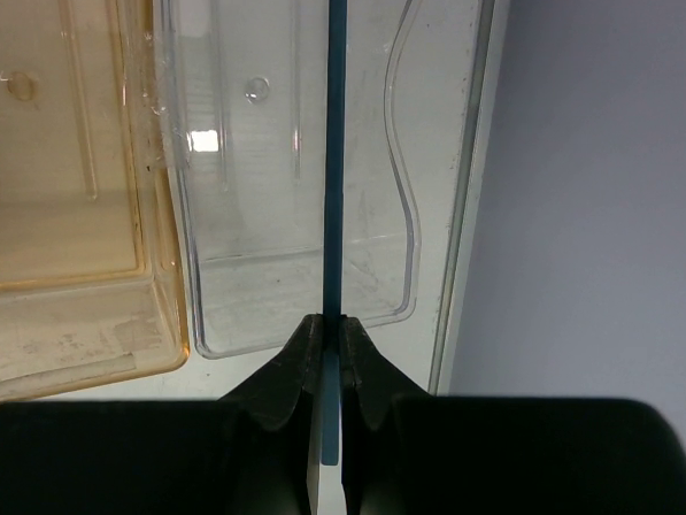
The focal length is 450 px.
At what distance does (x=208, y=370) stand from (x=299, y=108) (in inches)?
4.99

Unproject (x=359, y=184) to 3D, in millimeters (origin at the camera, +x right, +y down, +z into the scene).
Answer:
(7, -35, 215)

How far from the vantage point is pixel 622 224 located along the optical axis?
220 mm

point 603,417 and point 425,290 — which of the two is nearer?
point 603,417

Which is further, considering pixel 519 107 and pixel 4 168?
pixel 519 107

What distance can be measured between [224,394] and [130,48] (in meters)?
0.14

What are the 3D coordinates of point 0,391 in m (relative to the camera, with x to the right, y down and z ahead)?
(-0.093, 0.036, 0.118)

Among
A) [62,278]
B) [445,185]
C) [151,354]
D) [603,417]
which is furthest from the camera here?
[445,185]

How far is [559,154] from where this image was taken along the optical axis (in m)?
0.24

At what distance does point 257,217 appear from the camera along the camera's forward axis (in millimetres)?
199

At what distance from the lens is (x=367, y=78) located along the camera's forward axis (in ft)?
0.66

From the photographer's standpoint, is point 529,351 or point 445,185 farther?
point 529,351

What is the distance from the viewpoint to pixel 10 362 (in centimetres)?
13.0

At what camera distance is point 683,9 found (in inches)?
7.45

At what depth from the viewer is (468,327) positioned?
31.9 cm

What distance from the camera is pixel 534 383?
0.28 metres

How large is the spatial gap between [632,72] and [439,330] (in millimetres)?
163

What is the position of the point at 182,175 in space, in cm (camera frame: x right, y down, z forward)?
(-6.4, -3.3, 17.8)

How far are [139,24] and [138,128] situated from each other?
35 millimetres

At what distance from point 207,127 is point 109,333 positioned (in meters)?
0.09

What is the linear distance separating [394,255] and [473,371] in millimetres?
131

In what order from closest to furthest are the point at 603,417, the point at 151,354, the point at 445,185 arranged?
the point at 603,417 < the point at 151,354 < the point at 445,185

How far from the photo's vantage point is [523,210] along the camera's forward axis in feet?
0.89
